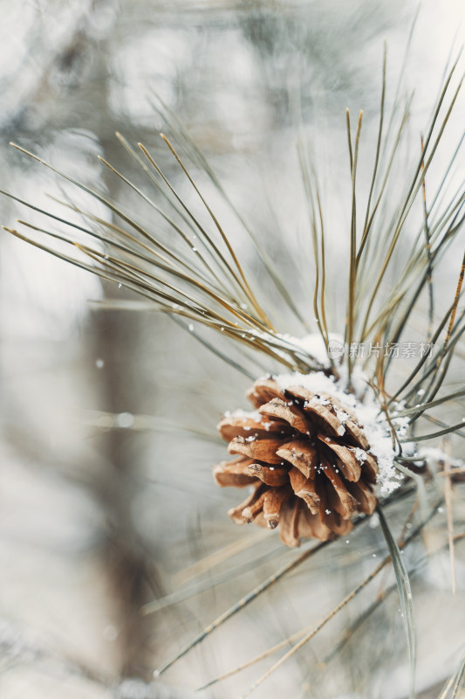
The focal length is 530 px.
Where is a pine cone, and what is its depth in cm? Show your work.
Location: (297, 462)
Edge pixels: (247, 394), (352, 527)
Span in pixels = √((352 − 247)² + (527 − 394)²) = 169 px
Real span ≈ 6.0 cm
Distance from the camera = focal length × real span / span in pixels = 530 × 6.0 / 169 = 18.8 cm
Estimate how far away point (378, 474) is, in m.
0.18
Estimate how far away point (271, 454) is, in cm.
18.7
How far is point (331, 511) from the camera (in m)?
0.19
